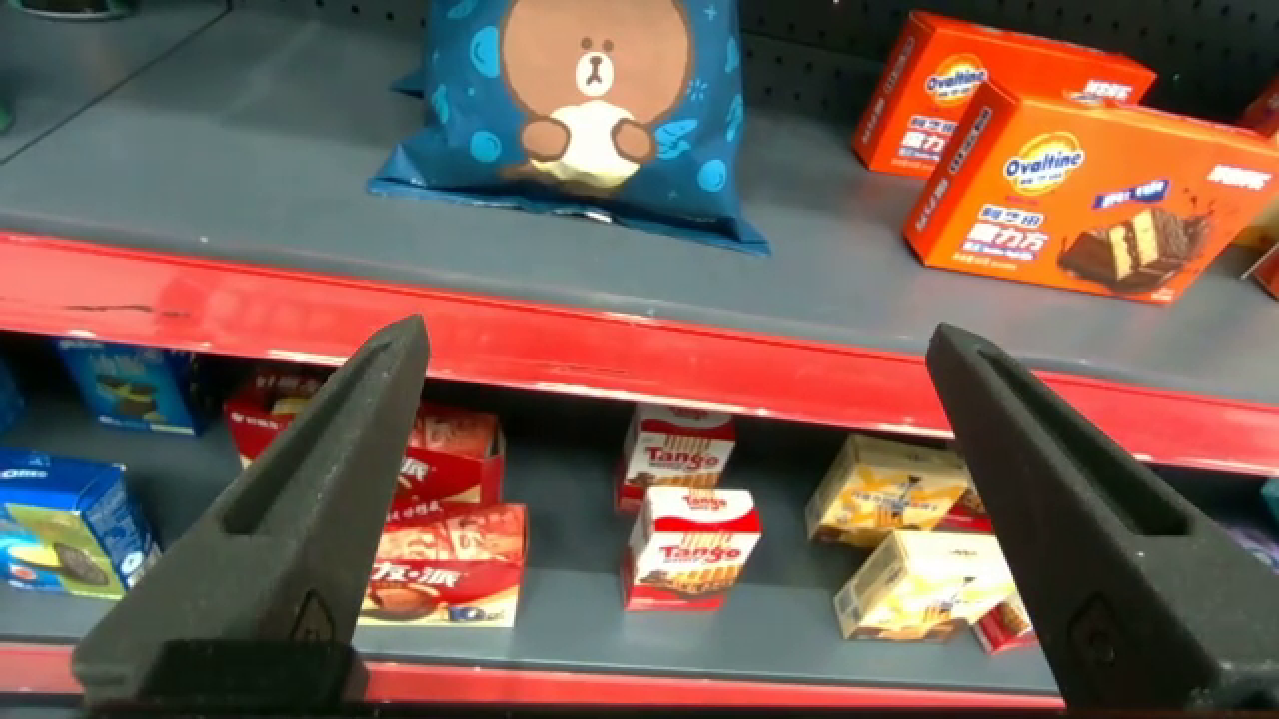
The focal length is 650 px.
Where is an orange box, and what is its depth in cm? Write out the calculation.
Pixel: (1090, 170)
Edge pixels: (936, 167), (1248, 226)
Apparent span = √((1248 − 936)² + (226 − 167)²) = 318 px
Physical span ≈ 18.7 cm
Depth = focal length × physical span ÷ apparent span = 650 × 18.7 ÷ 318 = 38.2 cm
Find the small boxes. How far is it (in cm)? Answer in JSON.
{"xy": [688, 540], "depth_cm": 56.0}
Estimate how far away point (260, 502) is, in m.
0.08
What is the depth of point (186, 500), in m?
0.61
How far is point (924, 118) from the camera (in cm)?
47.5
